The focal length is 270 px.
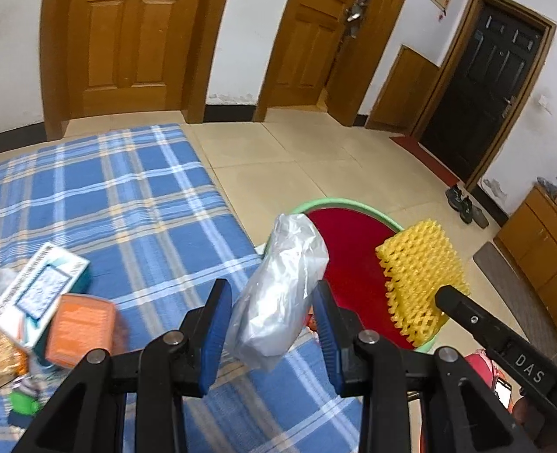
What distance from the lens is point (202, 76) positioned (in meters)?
1.309

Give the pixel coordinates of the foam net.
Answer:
(420, 279)

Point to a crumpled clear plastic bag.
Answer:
[280, 292]

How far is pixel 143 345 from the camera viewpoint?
0.553 ft

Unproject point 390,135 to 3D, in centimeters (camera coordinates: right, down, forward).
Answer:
(113.2, -91.4, 243.9)

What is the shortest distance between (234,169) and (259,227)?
0.394 metres

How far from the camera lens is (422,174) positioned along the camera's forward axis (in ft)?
6.558

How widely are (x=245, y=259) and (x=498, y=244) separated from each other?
220.1 centimetres

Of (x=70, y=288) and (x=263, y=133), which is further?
(x=263, y=133)

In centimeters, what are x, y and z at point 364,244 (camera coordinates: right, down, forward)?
(14.0, 3.0, 42.2)

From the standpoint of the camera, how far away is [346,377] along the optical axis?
67 mm

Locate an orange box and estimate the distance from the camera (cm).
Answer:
[79, 324], 12.4 cm

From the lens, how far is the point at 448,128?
7.491 feet

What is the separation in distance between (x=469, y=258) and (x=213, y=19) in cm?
201.6

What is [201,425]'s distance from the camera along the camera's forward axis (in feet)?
0.466

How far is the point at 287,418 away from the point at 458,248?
165.3cm

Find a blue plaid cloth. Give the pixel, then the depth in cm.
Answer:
[138, 200], 26.0 cm

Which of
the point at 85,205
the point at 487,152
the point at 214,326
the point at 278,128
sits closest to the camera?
the point at 214,326

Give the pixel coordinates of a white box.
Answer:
[40, 283]

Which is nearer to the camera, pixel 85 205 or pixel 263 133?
pixel 85 205

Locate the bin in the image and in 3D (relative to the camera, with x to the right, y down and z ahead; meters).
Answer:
(348, 208), at (0.102, -0.025, 0.383)

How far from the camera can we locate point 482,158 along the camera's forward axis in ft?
6.436

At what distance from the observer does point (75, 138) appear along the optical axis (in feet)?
3.759
